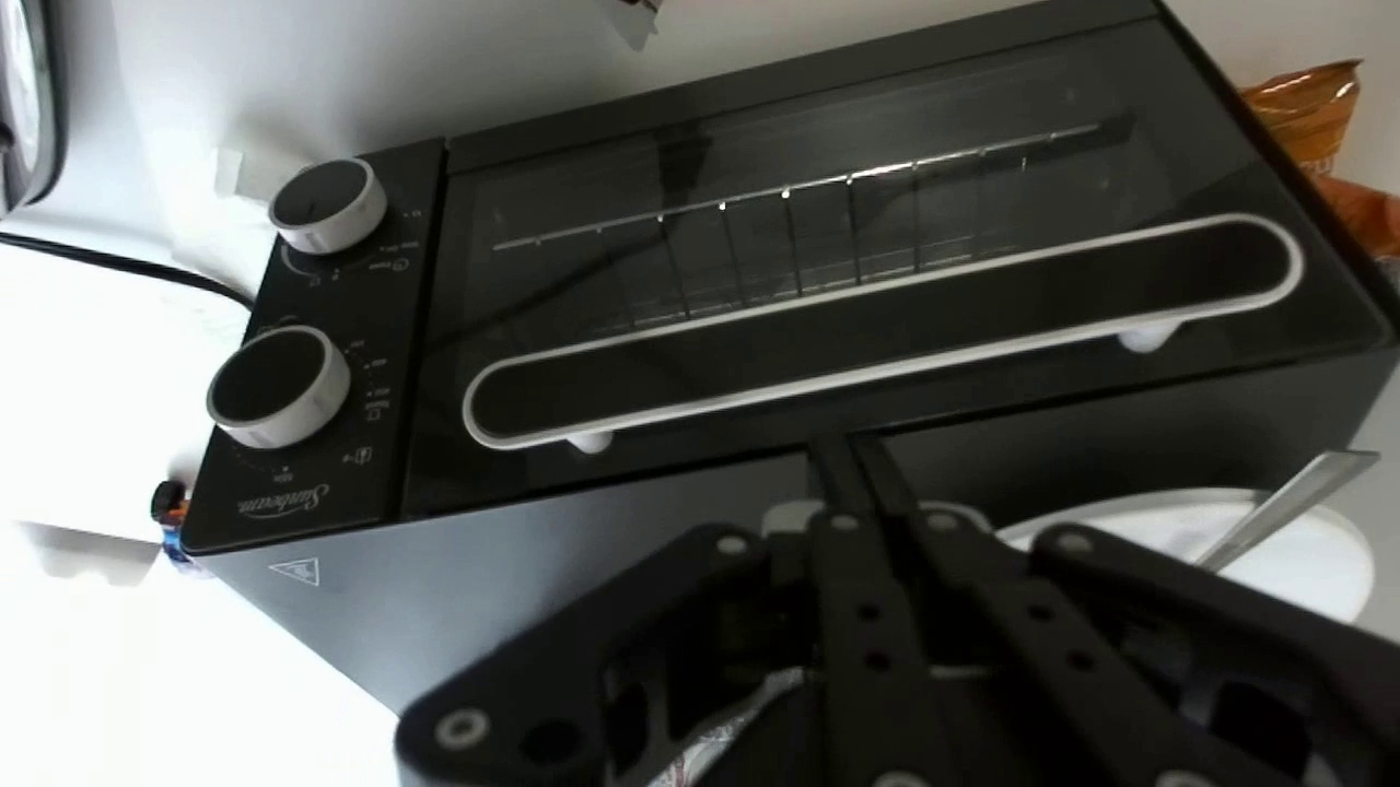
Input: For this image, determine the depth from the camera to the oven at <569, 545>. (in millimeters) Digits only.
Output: 253
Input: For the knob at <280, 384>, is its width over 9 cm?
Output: No.
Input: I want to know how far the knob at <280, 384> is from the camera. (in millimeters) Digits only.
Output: 257
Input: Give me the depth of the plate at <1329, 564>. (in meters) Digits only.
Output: 0.237
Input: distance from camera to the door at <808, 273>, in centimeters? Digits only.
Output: 27.9
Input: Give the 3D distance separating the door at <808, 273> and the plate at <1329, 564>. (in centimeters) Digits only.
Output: 17.9
